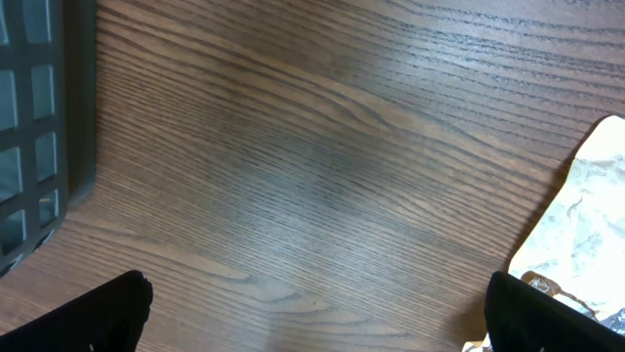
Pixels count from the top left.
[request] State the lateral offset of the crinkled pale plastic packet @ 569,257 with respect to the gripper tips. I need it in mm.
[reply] 158mm right.
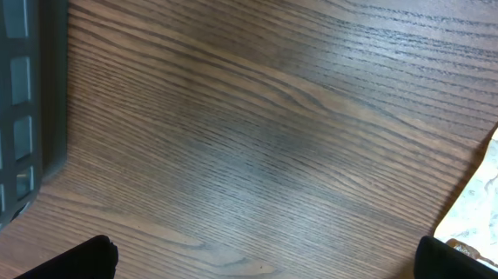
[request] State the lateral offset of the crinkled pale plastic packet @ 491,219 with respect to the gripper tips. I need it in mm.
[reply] 159mm right.
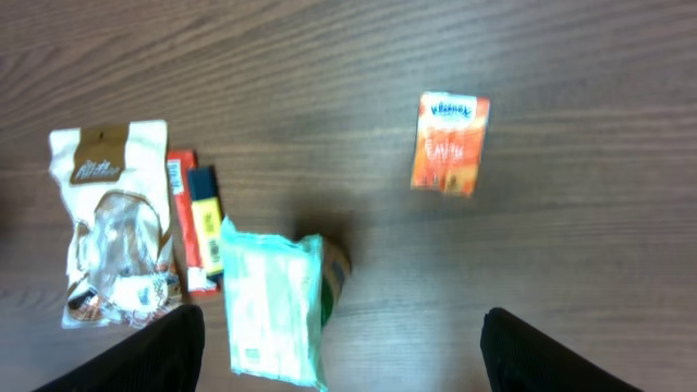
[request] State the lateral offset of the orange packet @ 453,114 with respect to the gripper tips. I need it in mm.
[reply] 80mm right.
